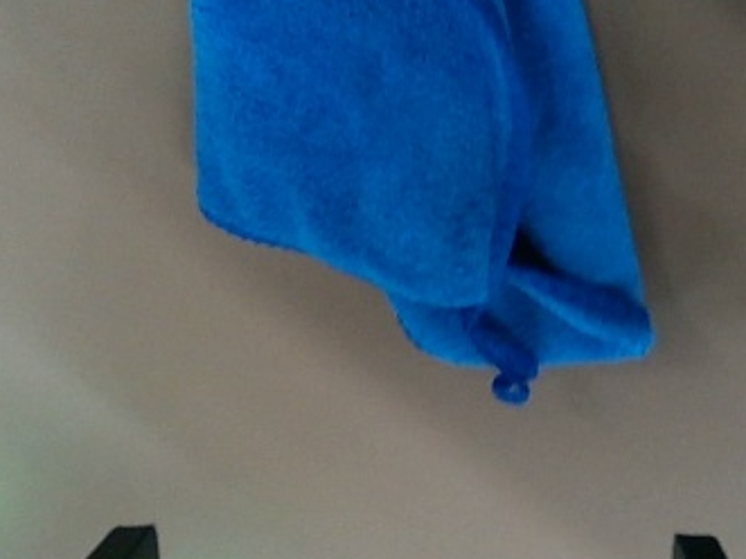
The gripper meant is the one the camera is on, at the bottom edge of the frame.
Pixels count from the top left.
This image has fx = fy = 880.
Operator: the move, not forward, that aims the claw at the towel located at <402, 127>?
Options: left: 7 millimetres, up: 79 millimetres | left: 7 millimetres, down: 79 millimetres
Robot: left: 7 millimetres, up: 79 millimetres
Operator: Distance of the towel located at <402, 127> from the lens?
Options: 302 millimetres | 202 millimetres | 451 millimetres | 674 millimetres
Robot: 202 millimetres
